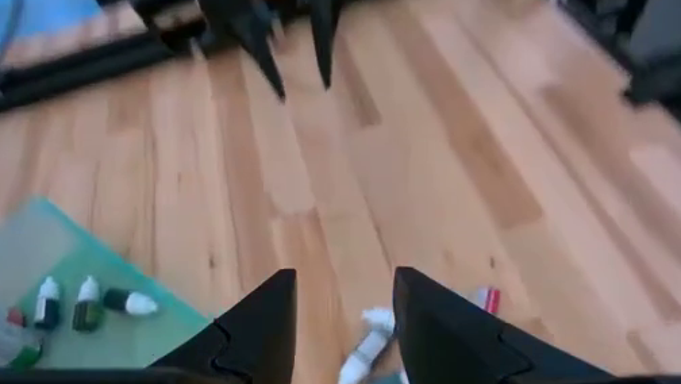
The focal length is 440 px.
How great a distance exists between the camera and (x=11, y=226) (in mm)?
357

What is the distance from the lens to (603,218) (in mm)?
356

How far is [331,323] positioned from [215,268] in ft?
0.383

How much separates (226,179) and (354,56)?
0.213 meters

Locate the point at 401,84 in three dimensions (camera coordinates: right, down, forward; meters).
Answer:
(0.065, -0.114, 0.480)

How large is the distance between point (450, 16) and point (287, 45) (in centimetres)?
19.8

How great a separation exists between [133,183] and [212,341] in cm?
43.5

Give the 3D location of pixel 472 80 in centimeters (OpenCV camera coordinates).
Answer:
(13.5, -11.5, 46.9)

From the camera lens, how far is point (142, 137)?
490 millimetres

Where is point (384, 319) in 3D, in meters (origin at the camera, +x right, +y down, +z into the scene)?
(0.031, 0.092, 0.313)

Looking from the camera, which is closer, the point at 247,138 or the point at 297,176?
the point at 297,176

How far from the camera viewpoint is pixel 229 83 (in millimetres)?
526

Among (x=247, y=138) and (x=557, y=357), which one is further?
(x=247, y=138)

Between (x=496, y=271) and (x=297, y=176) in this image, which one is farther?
(x=297, y=176)

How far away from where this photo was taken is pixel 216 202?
0.419 metres

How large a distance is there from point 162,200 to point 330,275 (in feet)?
0.640

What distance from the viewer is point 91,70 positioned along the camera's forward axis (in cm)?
56.0

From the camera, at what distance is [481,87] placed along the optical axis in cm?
46.0

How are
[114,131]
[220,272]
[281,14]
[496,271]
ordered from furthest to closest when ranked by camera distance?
[281,14]
[114,131]
[220,272]
[496,271]

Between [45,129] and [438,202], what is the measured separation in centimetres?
48.7

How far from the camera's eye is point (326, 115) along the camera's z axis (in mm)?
468

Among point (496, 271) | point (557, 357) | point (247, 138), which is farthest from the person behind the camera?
point (247, 138)

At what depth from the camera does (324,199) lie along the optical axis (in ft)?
1.324
